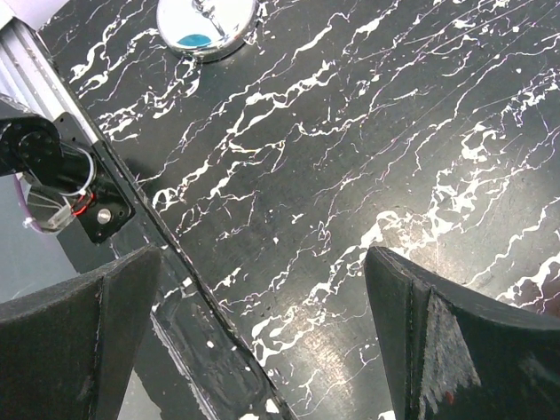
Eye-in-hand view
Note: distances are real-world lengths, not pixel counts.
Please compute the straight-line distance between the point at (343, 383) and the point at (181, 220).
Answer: about 10.1 inches
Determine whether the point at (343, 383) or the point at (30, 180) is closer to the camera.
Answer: the point at (343, 383)
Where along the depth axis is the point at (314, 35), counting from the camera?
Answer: about 16.8 inches
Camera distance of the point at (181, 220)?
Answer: about 16.8 inches
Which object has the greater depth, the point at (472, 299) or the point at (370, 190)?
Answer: the point at (370, 190)
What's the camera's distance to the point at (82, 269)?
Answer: about 17.6 inches
